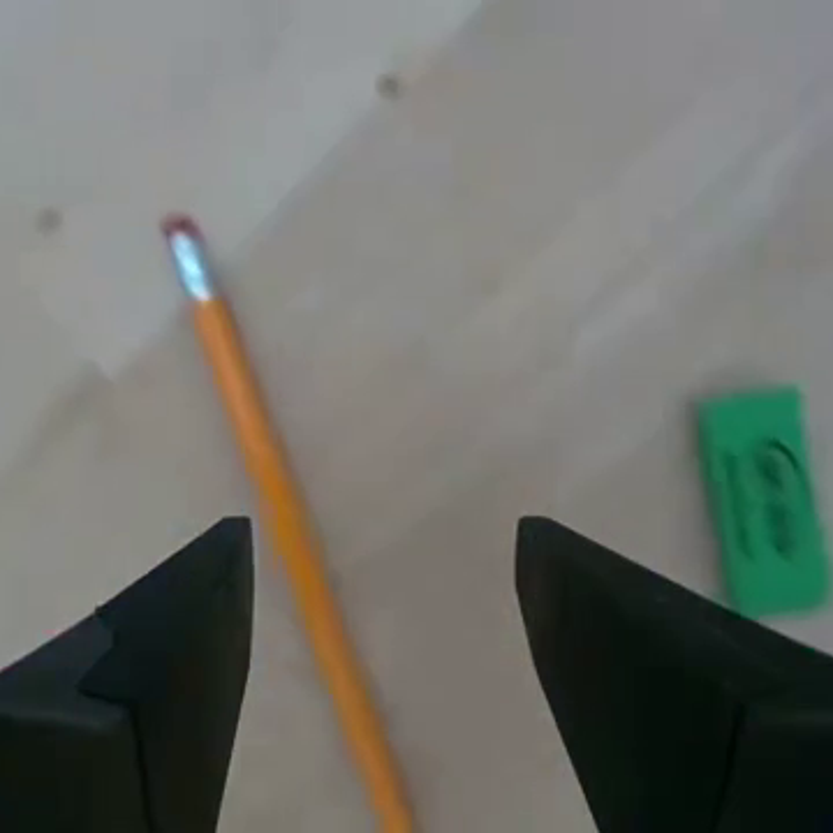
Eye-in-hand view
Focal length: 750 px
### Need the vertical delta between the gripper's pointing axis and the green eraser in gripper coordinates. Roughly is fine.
Up: 1 mm

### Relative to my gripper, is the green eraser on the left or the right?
Right

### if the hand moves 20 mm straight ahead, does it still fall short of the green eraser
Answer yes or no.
Yes

